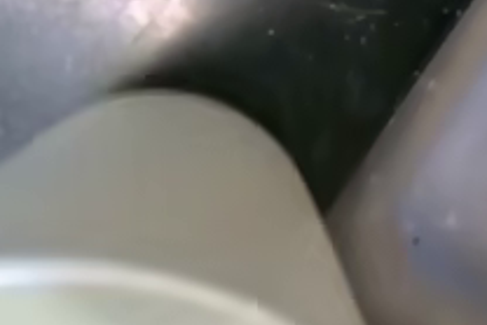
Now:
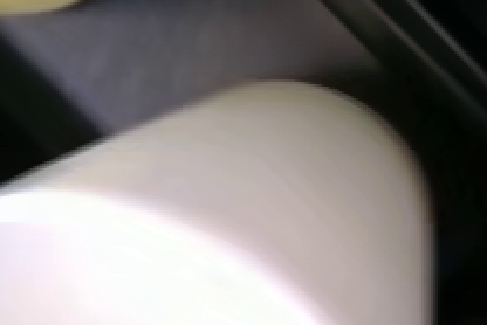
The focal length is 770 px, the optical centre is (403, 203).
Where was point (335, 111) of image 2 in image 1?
moved
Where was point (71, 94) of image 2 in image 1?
out of view
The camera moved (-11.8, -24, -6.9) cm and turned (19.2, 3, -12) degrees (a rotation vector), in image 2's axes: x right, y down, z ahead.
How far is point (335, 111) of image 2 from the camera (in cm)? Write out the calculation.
In image 1: it moved, so can't triangulate
Estimated depth ~ 16.2 cm
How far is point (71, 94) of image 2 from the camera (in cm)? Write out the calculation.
In image 1: out of view, so can't triangulate
Estimated depth ~ 17.8 cm
